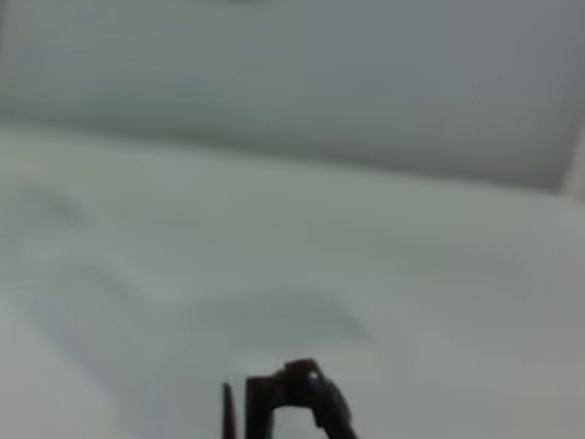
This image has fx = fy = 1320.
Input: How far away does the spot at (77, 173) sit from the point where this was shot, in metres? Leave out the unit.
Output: 0.671
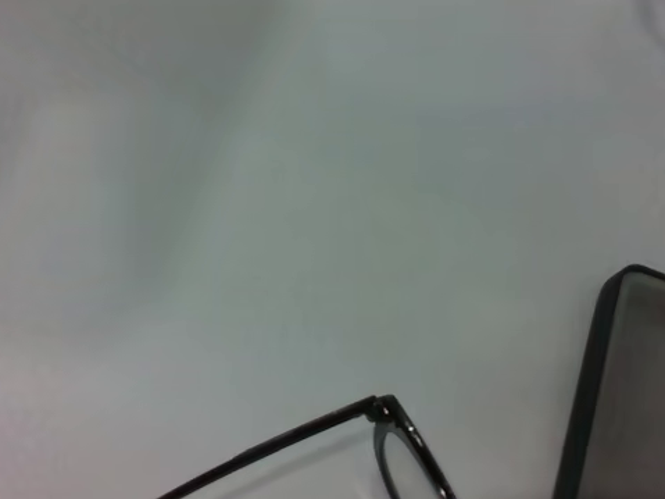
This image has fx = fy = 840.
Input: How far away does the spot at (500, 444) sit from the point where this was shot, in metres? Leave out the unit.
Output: 0.286
